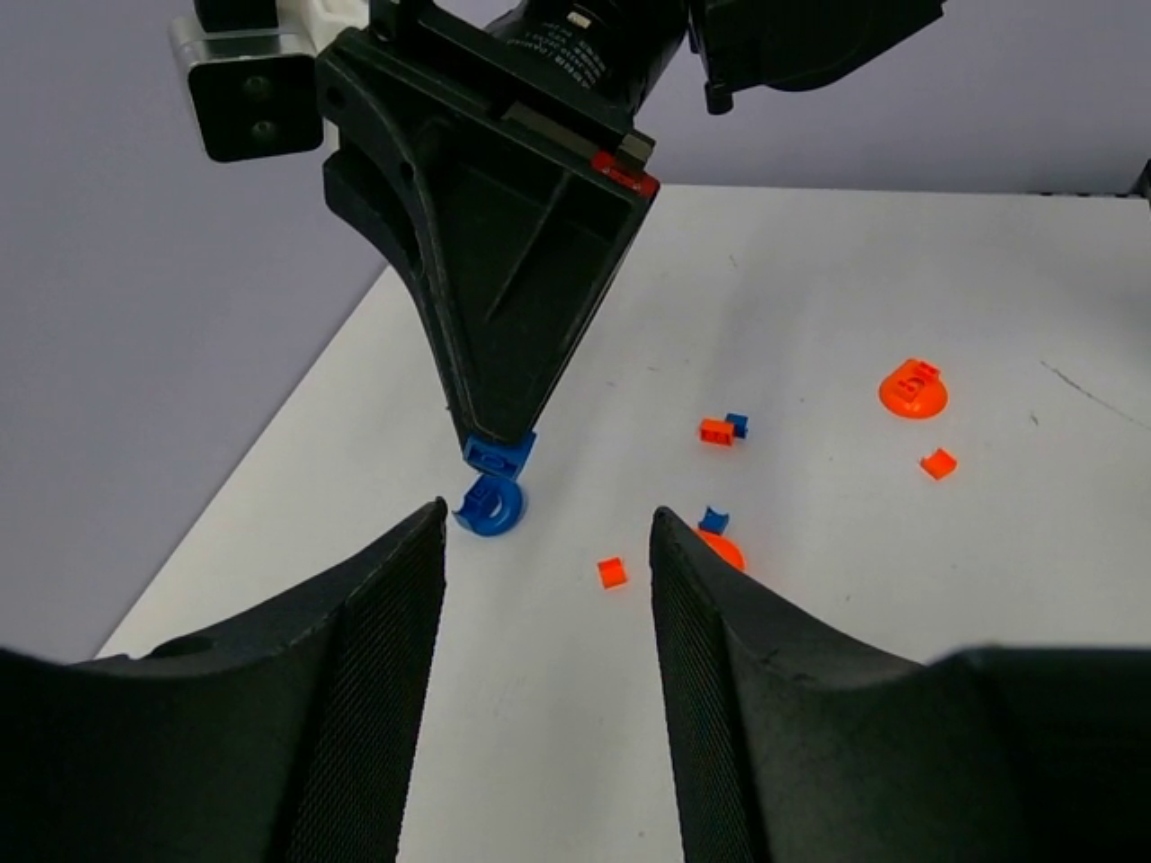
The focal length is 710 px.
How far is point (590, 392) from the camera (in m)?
0.582
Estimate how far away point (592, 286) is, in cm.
19.7
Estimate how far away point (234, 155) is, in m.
0.240
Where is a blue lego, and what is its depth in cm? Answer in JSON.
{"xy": [493, 504], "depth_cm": 52.0}
